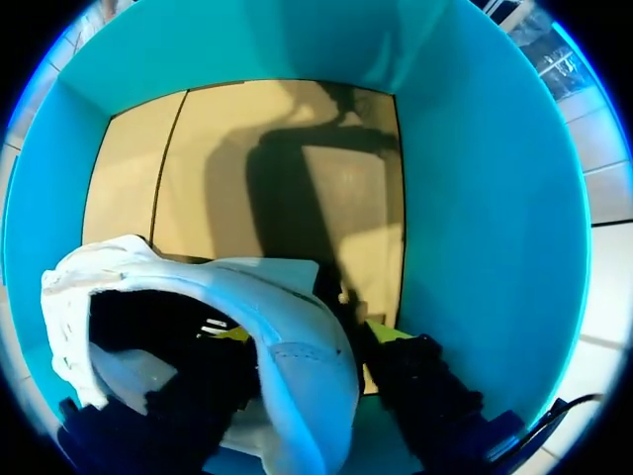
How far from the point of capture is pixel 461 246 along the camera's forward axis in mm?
89

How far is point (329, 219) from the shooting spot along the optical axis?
0.151m

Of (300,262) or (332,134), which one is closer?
(300,262)

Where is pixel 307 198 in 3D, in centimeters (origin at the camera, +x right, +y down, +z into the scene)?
(-0.6, -3.2, 15.1)

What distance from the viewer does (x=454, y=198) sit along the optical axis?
0.309ft

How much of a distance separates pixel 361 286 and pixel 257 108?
0.564 ft

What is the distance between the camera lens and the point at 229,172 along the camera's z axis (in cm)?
14.8

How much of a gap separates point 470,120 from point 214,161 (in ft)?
0.588

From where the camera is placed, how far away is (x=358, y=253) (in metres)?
0.151

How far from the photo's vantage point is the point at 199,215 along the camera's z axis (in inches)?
5.70

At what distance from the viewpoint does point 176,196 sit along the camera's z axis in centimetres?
14.4

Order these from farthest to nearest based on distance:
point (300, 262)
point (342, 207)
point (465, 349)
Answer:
point (342, 207)
point (300, 262)
point (465, 349)

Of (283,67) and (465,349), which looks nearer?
(465,349)

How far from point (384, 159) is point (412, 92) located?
6.7 centimetres

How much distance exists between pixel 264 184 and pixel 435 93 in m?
0.141

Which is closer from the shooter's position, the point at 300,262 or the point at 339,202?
the point at 300,262

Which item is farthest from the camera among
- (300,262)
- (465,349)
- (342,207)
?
(342,207)

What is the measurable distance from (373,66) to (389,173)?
10.0 cm

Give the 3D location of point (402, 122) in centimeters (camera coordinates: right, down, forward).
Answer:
(7.7, -10.6, 15.1)

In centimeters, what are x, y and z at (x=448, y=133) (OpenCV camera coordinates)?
(7.9, -6.4, 9.2)

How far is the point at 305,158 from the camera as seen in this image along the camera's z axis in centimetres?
15.2

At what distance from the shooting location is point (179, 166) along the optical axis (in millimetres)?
145

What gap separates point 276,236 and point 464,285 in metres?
0.123
